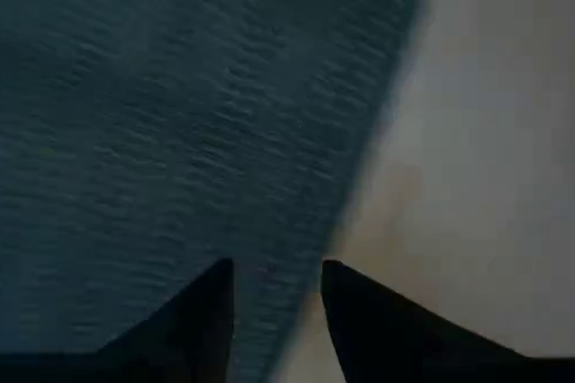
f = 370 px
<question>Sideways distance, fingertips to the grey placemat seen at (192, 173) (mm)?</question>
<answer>30 millimeters to the left</answer>
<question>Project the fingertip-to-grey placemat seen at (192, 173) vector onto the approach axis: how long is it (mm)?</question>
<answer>46 millimeters</answer>
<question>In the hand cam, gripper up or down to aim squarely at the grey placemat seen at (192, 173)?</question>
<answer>up</answer>
